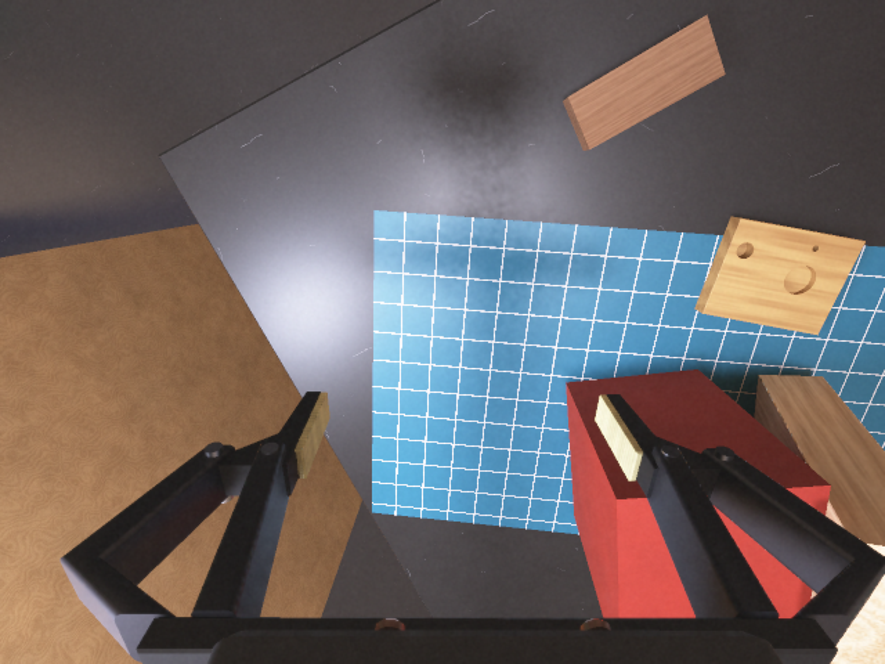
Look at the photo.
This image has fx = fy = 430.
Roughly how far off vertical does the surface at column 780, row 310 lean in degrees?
90
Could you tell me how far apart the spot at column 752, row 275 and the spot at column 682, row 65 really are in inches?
5.5
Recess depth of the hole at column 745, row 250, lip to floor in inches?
0.3
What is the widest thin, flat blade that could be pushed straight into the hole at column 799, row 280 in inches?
0.8
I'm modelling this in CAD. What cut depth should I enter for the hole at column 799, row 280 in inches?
0.2
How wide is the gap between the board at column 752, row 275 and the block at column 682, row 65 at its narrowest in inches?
3.3
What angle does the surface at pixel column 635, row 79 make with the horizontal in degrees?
0
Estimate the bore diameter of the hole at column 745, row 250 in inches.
0.4
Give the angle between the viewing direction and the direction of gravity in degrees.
20
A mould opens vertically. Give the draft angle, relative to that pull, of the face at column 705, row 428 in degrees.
0
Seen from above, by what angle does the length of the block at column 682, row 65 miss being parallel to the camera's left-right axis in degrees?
29
